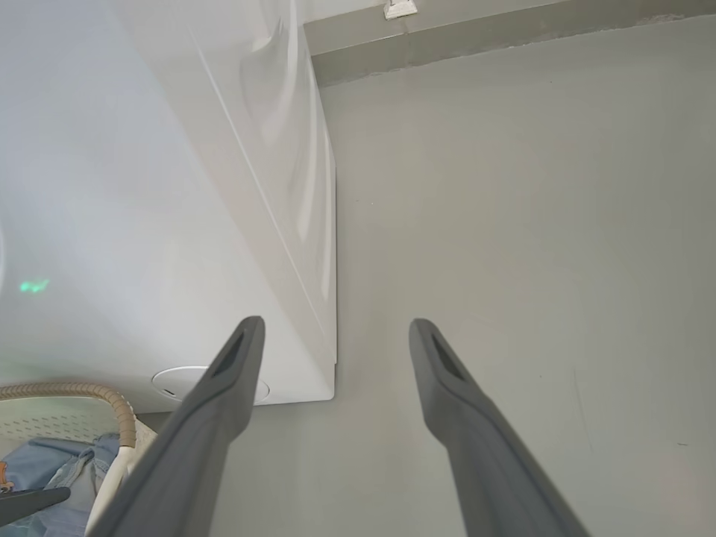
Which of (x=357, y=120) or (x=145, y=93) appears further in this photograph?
(x=357, y=120)

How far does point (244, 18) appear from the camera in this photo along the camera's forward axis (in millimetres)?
229

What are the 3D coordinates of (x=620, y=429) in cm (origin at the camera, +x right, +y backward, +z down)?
(22.7, -33.1, 14.0)

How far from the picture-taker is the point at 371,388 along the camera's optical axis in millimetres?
388

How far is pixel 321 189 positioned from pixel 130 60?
333 millimetres

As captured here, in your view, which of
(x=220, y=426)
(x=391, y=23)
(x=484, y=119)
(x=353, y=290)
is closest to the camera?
(x=220, y=426)

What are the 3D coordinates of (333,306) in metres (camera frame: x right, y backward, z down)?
(-0.029, -0.425, 0.046)

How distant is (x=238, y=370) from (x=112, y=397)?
280 millimetres

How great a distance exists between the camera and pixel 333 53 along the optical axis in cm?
77.5

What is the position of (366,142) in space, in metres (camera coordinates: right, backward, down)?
(0.015, -0.680, -0.231)

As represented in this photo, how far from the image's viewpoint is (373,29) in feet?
2.595

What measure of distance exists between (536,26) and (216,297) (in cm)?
88.9

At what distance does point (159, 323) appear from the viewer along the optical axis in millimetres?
236

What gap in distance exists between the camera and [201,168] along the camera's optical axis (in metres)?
0.147

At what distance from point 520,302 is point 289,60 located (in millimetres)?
353

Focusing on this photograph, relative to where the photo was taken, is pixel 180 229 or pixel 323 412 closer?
pixel 180 229

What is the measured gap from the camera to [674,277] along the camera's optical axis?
0.412 meters

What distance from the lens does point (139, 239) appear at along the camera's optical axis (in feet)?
0.562

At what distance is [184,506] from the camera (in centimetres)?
5.4

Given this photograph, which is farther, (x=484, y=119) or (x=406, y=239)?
(x=484, y=119)

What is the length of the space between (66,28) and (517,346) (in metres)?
0.416

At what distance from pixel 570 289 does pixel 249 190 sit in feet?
1.236

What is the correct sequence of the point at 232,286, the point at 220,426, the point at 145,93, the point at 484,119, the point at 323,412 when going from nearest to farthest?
the point at 220,426
the point at 145,93
the point at 232,286
the point at 323,412
the point at 484,119
